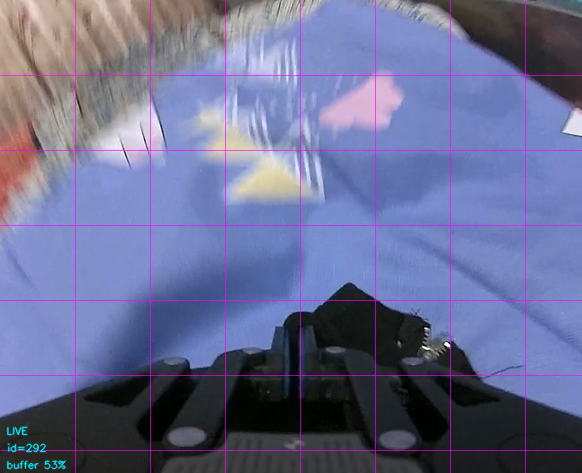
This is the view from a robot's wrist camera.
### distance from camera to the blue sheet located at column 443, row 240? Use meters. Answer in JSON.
{"value_m": 0.239}

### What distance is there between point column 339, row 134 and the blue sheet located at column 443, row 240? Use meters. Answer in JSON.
{"value_m": 0.142}

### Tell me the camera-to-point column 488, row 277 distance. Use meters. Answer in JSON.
{"value_m": 0.213}

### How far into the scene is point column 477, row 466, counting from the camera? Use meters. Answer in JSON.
{"value_m": 0.043}

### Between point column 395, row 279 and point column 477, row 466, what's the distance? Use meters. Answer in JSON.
{"value_m": 0.191}

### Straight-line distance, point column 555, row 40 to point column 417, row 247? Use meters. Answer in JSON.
{"value_m": 0.328}

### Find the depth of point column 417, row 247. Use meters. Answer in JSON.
{"value_m": 0.241}

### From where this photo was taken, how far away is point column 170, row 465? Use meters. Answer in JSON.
{"value_m": 0.047}

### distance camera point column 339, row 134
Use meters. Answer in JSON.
{"value_m": 0.321}

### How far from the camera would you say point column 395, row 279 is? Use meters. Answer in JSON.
{"value_m": 0.230}

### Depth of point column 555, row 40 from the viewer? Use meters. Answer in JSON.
{"value_m": 0.282}

